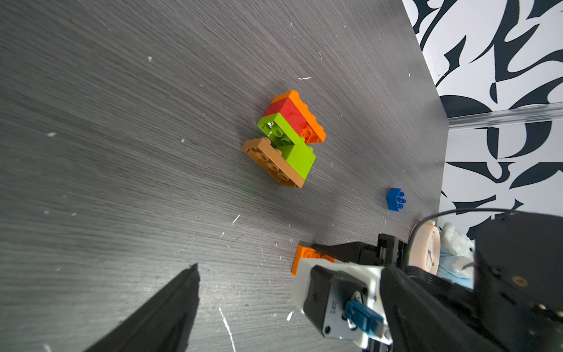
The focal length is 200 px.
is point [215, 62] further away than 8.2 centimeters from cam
Yes.
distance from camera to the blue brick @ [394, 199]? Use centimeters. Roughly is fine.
About 39 centimeters.
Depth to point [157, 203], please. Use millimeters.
148 millimeters, roughly.
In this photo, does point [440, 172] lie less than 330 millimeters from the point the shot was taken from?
No.
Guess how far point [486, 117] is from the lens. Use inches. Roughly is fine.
About 27 inches from the camera.
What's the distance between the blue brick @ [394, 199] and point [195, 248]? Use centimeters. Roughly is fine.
Around 36 centimeters, point to point.
